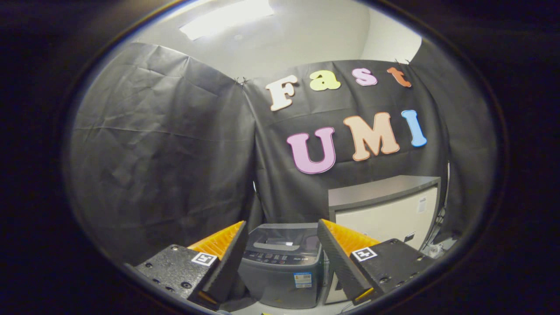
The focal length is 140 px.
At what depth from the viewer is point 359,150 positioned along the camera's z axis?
717mm

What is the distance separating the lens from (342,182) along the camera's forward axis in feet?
2.426

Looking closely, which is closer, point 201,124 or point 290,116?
point 201,124

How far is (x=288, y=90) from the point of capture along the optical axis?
2.898 feet

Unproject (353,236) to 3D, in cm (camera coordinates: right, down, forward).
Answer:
(5.9, 7.1, 9.7)

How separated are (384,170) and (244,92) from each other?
1.206 metres

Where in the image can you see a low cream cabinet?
[389,214]

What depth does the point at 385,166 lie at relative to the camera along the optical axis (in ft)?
2.171

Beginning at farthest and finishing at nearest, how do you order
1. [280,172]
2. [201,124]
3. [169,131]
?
[280,172], [201,124], [169,131]

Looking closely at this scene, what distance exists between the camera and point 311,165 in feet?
2.628

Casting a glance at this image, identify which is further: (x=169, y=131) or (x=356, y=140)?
(x=356, y=140)

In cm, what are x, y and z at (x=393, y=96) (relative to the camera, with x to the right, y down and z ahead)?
(72.8, -50.4, 63.4)

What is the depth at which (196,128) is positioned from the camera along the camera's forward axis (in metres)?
0.580

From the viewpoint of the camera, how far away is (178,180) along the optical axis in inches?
17.56

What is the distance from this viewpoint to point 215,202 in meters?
0.578

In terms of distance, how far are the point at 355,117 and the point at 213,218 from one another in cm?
95.7

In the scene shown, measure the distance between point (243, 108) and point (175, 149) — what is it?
2.189 ft

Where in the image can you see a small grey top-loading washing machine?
[282, 266]

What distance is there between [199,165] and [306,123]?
0.642m
